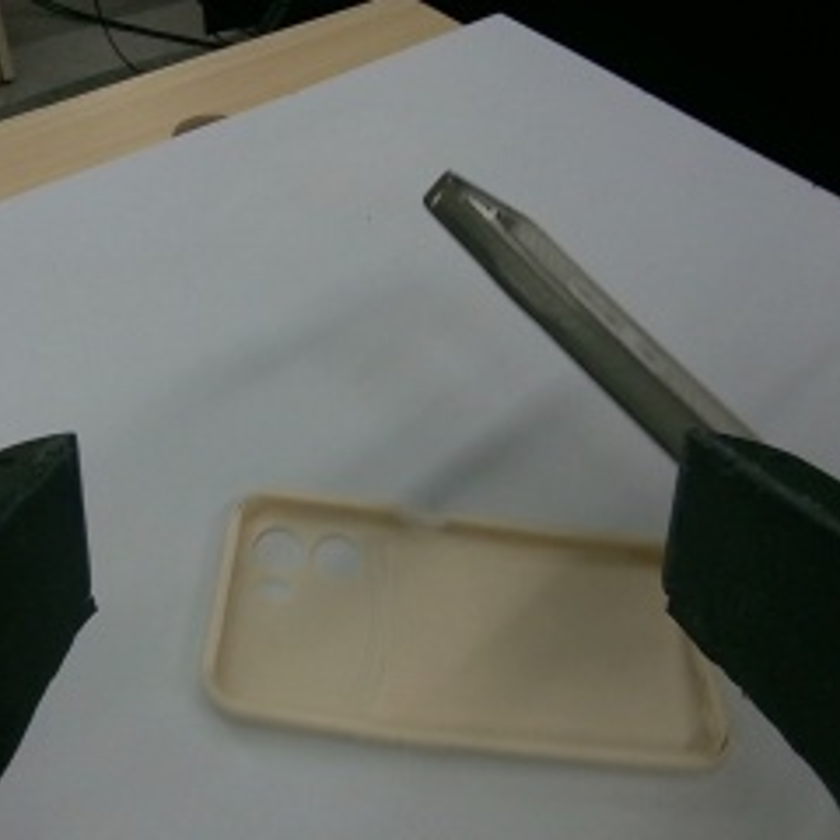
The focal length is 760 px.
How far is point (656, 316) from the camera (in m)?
0.37
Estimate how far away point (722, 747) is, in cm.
24.3
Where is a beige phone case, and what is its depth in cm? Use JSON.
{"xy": [463, 635], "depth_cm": 26.2}
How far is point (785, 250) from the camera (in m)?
0.41
